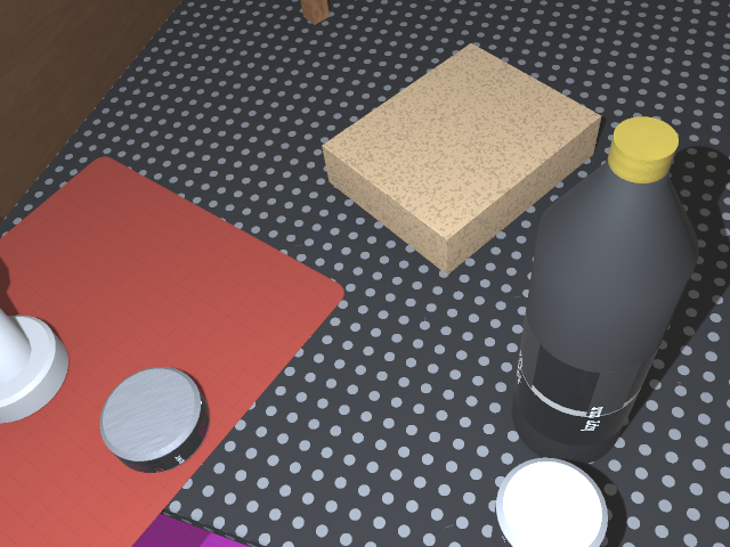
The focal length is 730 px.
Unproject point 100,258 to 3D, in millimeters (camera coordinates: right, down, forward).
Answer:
(-272, -16, 751)

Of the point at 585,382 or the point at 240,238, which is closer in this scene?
the point at 585,382

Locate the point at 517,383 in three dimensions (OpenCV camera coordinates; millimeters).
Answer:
(116, 84, 556)

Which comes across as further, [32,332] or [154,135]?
[154,135]

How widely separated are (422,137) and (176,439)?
0.370m

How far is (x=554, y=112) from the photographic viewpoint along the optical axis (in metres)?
0.733

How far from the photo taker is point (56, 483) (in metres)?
0.610

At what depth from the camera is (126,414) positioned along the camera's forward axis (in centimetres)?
60.2

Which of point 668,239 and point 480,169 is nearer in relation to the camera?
point 668,239

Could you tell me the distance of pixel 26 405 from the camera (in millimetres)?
636

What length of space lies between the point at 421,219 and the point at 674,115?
0.332 meters

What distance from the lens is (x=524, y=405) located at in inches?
21.64

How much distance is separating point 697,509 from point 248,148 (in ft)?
1.869

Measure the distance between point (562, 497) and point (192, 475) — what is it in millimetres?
310

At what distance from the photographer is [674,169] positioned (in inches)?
29.38

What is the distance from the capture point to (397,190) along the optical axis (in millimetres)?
691

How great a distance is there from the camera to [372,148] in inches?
28.65
